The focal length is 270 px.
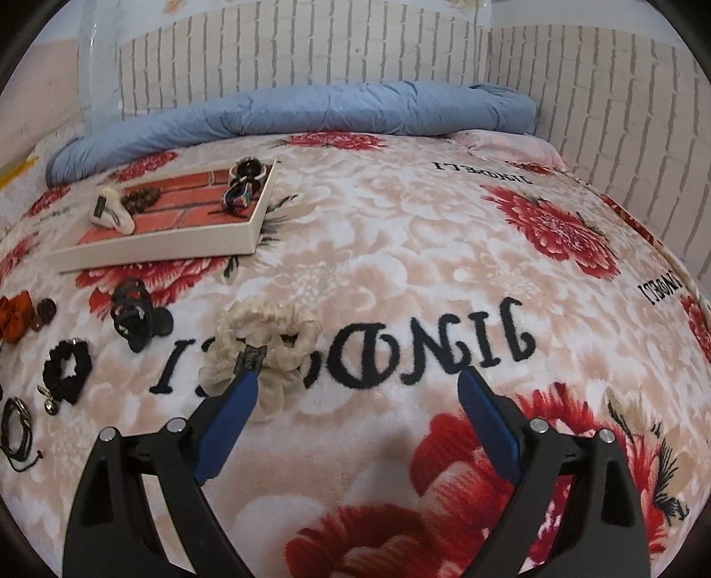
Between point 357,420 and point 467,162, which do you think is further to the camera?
point 467,162

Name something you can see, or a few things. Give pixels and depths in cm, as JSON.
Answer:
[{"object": "cream scrunchie", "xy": [272, 354], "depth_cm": 14.8}]

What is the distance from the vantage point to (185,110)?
63.0 cm

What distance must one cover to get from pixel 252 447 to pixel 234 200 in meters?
0.285

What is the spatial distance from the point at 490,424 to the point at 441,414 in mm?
68

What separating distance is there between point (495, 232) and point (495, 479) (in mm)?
290

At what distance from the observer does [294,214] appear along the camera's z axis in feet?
1.050

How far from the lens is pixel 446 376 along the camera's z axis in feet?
0.527

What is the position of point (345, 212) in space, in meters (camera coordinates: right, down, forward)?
(-0.013, -0.094, 0.318)

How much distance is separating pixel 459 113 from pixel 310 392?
2.967 ft

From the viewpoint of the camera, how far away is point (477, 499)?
9.8 cm

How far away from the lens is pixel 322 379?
0.522ft

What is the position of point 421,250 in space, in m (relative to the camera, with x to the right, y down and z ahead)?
(0.065, -0.041, 0.266)

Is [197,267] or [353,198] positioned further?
[353,198]

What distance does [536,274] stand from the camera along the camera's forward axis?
25.2 cm

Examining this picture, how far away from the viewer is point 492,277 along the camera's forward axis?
0.793ft

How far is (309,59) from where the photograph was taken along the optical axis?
0.864m

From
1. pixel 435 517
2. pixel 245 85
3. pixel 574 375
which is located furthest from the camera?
pixel 245 85
